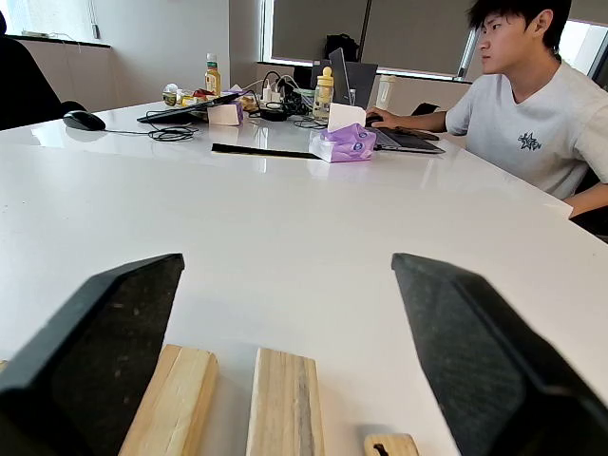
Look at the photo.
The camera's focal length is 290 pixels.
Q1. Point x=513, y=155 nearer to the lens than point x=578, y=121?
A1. No.

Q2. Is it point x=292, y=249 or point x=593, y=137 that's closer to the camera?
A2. Point x=292, y=249.

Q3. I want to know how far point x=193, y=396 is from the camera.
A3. ~14.1cm.

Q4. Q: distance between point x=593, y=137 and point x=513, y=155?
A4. ~17.5cm.

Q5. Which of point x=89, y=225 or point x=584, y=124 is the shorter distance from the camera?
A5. Point x=89, y=225.

